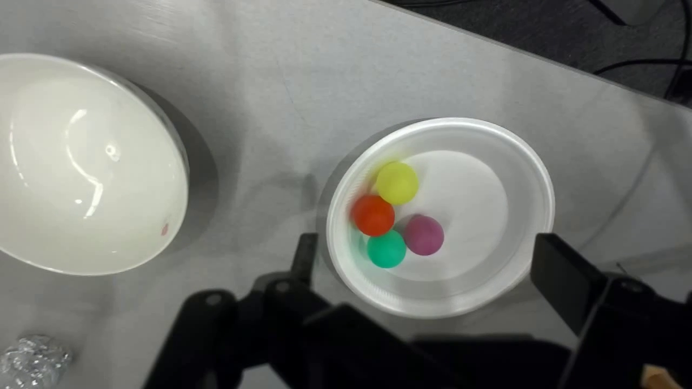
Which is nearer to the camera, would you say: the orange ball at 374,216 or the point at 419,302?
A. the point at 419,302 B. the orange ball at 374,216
B. the orange ball at 374,216
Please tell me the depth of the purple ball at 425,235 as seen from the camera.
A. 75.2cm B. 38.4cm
B. 38.4cm
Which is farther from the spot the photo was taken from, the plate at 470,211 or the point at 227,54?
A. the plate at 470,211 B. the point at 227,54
A. the plate at 470,211
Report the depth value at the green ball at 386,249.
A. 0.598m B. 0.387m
B. 0.387m
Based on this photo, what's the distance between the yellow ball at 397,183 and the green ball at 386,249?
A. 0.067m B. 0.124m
A. 0.067m
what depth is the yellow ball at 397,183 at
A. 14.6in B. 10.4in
A. 14.6in
